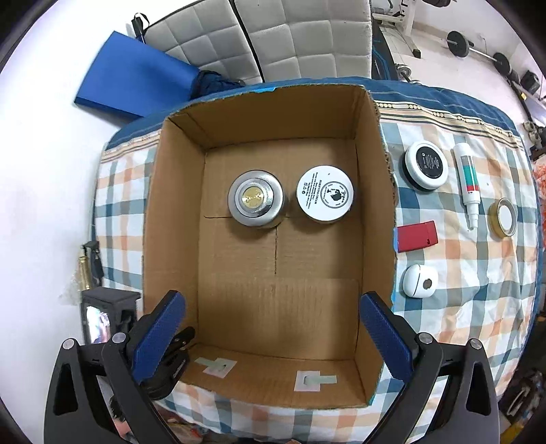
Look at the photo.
- how far is it the open cardboard box seen at (x=273, y=301) to the white case seen at (x=419, y=281)
Options: 15.4 inches | 8.2 inches | 28.8 inches | 53.8 inches
- 8.2 inches
- how far is it the white cream jar seen at (x=325, y=194) to the blue mat seen at (x=137, y=82)
Options: 10.3 inches | 29.0 inches | 17.3 inches | 6.2 inches
- 29.0 inches
- how far is it the spot at (x=434, y=305) to the spot at (x=335, y=164)
Options: 6.1 inches | 17.7 inches | 10.4 inches | 3.6 inches
- 10.4 inches
- how far is it the black-and-white jar seen at (x=427, y=166) to the red case seen at (x=417, y=236)
Options: 4.1 inches | 10.2 inches | 6.5 inches | 2.6 inches
- 4.1 inches
- how far is it the silver-topped jar seen at (x=255, y=199) to the spot at (x=370, y=258)
Options: 1.8 inches | 6.1 inches | 3.3 inches | 1.0 inches
- 6.1 inches
